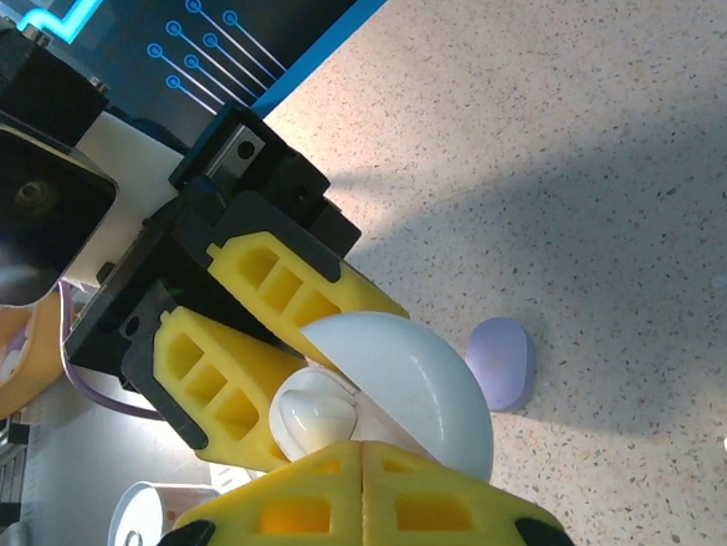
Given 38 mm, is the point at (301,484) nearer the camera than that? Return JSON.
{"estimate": false}
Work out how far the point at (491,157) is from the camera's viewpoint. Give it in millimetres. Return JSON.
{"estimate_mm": 393}
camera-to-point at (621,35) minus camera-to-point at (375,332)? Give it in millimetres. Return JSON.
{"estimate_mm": 273}
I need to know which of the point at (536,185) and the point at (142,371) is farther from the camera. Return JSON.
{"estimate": "point at (536,185)"}
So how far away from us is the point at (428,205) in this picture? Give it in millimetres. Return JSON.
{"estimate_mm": 414}
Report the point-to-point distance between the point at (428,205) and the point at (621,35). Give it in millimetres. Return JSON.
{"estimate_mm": 188}
